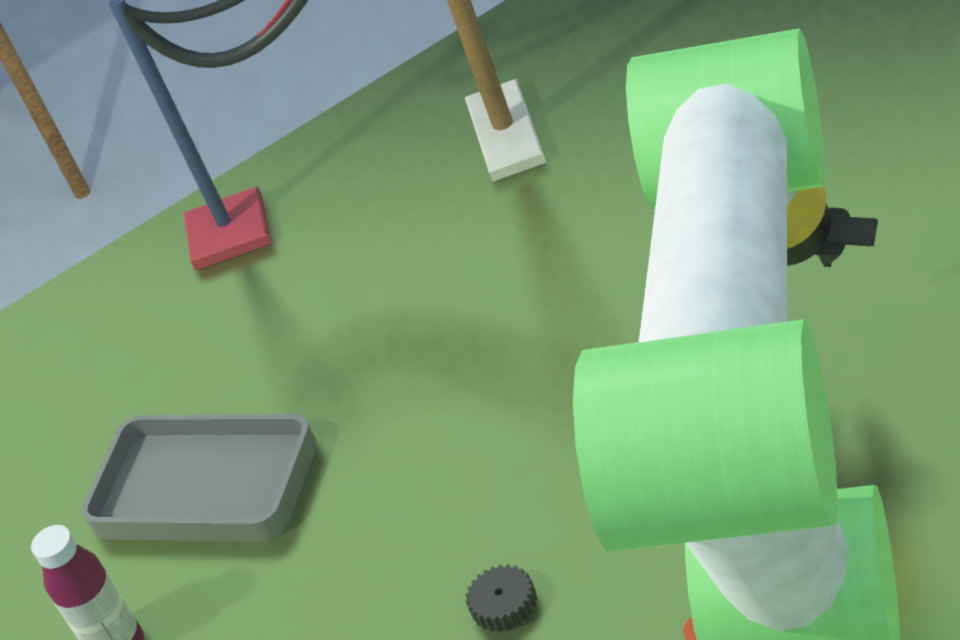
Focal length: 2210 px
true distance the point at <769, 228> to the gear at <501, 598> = 0.5 meters
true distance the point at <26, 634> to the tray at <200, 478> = 0.2 meters
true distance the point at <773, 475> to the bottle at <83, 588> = 0.7 meters
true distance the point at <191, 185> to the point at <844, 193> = 1.9 meters
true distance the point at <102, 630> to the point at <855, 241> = 0.6 meters
